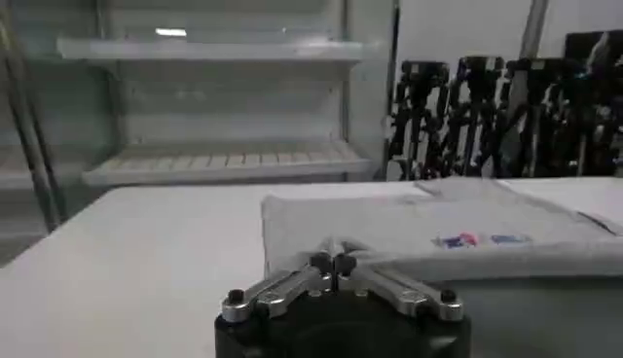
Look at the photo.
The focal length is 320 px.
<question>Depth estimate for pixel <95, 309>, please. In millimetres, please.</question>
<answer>approx. 355 millimetres</answer>
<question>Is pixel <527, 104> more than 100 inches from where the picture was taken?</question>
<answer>no</answer>
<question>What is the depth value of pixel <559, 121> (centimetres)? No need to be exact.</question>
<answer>approx. 138 centimetres</answer>
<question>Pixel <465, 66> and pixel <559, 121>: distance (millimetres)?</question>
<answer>approx. 562 millimetres</answer>
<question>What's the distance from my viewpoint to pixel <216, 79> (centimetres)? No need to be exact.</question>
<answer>approx. 129 centimetres</answer>
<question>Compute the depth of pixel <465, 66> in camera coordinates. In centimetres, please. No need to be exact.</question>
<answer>approx. 118 centimetres</answer>
